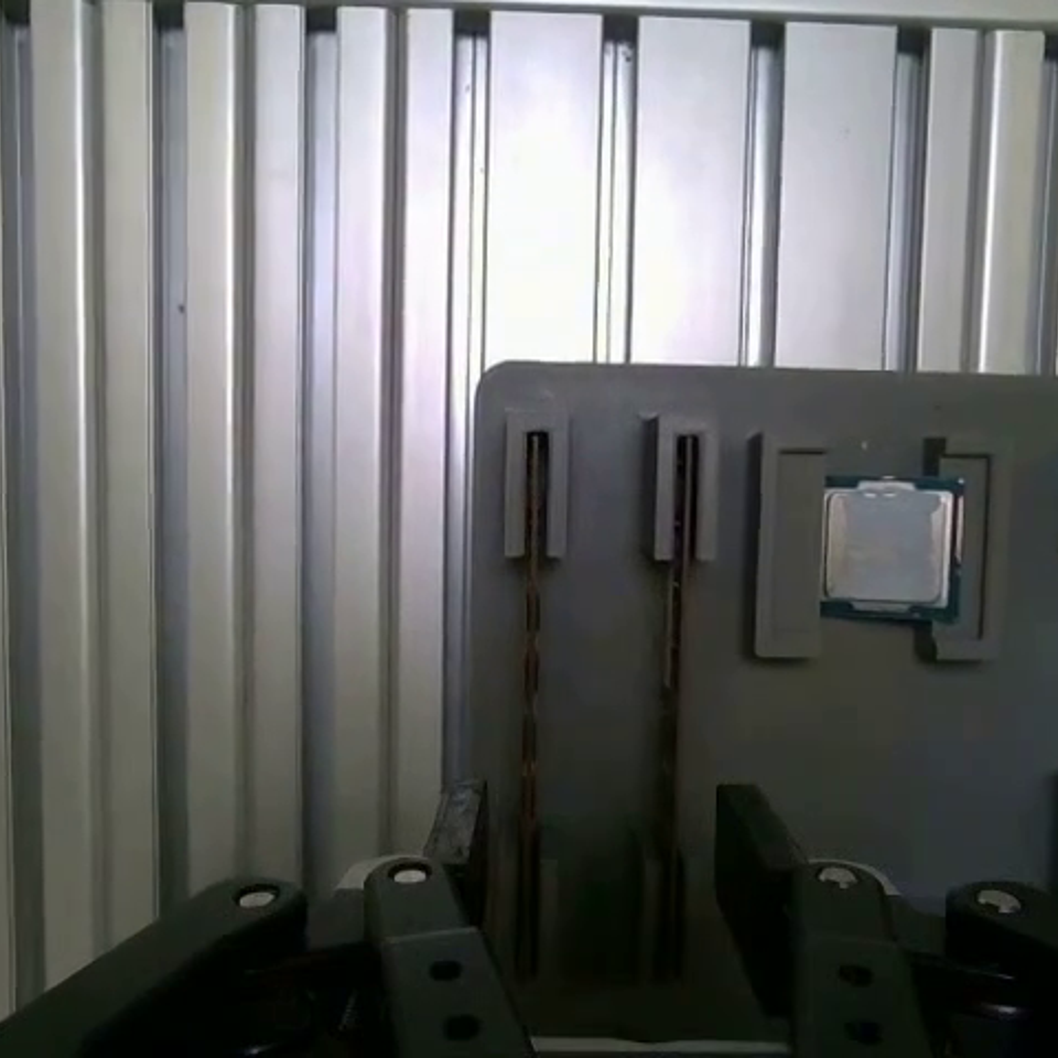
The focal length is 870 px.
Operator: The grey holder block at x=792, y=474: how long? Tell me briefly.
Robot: Approximately 53 mm.
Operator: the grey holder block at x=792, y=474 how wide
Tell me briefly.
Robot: roughly 17 mm
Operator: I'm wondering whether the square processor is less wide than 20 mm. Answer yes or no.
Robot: No
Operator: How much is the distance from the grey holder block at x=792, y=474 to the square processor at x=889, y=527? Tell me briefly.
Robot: About 29 mm apart.
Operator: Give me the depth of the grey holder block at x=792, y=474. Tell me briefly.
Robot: Approximately 220 mm.
